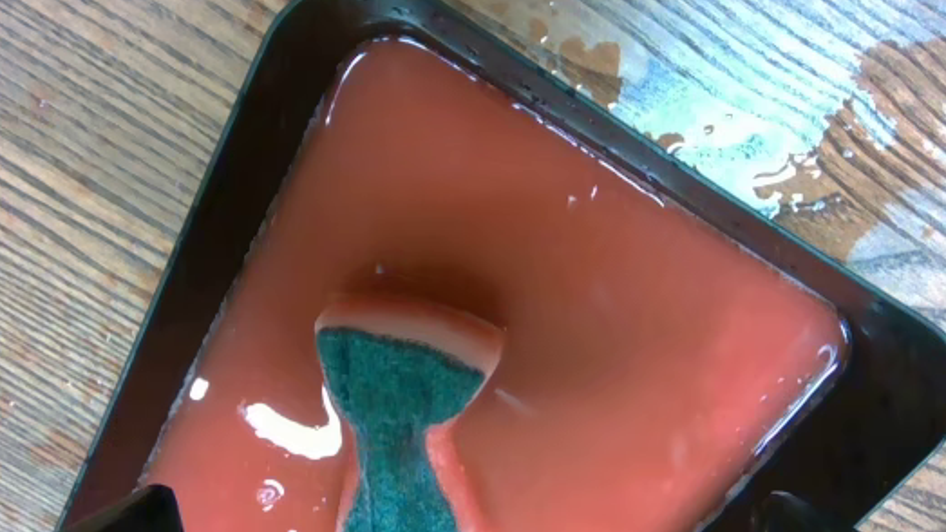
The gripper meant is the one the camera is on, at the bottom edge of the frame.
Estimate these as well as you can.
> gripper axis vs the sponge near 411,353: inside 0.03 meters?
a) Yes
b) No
a
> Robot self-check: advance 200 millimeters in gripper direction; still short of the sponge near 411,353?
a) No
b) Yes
a
